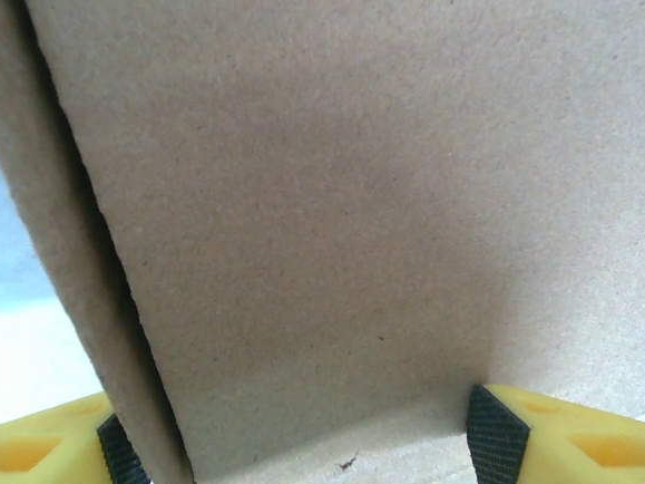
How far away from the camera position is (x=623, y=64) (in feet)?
0.25

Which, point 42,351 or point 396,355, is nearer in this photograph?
point 396,355

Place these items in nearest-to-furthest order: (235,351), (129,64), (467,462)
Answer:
(129,64) < (235,351) < (467,462)

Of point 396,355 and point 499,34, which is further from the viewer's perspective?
point 396,355

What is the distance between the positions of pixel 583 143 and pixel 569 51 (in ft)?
0.06

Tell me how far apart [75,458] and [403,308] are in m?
0.06

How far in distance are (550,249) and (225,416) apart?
0.237 feet

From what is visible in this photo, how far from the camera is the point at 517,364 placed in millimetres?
101

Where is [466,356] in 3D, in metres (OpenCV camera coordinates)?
(0.031, 0.025, 0.096)

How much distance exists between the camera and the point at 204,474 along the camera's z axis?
0.09 metres

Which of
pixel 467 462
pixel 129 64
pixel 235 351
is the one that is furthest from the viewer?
pixel 467 462

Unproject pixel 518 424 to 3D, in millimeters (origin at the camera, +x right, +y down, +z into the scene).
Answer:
(32, 30, 72)

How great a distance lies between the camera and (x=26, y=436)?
6.7cm

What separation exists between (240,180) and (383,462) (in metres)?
0.08

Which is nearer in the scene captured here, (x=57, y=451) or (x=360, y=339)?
(x=57, y=451)

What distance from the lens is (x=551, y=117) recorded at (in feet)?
0.25

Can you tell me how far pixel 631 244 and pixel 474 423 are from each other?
0.166ft

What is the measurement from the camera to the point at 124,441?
7.6cm

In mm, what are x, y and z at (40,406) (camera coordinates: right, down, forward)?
(-77, 45, 116)

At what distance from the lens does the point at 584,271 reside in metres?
0.09

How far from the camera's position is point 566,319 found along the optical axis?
10.0cm

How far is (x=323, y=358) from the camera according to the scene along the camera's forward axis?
8.4 centimetres
